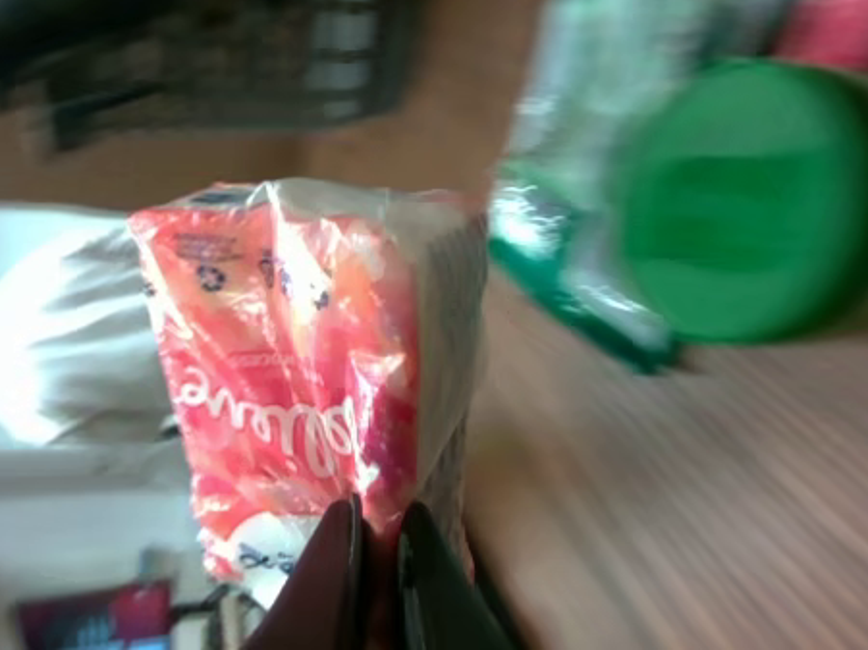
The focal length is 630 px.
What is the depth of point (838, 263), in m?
0.12
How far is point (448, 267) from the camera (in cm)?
8.8
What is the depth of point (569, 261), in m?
0.30
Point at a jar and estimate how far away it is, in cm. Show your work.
Location: (807, 186)
Edges: (810, 68), (810, 336)
Size in pixels = 336 - 68 = 268 px
True size ≈ 5.4 cm
Depth = focal length * true size / size in pixels = 630 * 5.4 / 268 = 12.7 cm
